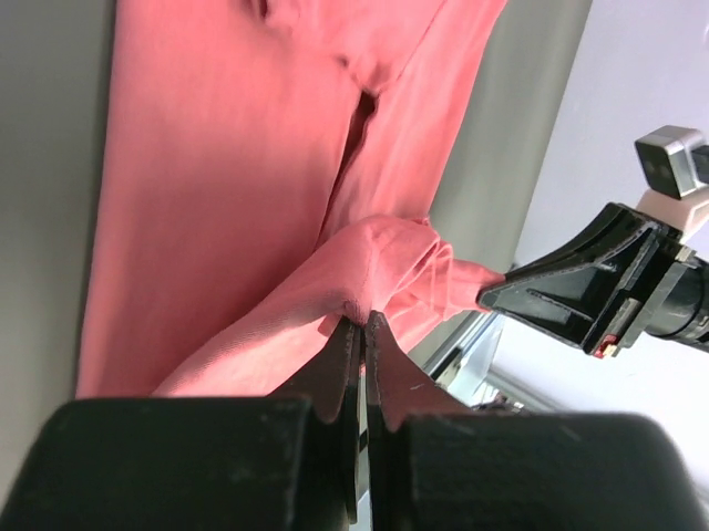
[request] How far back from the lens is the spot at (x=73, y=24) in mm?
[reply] 123
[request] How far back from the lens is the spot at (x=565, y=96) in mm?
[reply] 560
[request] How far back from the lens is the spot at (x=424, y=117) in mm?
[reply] 276
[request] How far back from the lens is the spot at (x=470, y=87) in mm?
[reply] 306
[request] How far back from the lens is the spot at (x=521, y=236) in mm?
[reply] 702
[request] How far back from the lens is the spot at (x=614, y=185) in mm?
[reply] 579
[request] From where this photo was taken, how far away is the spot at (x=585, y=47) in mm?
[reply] 519
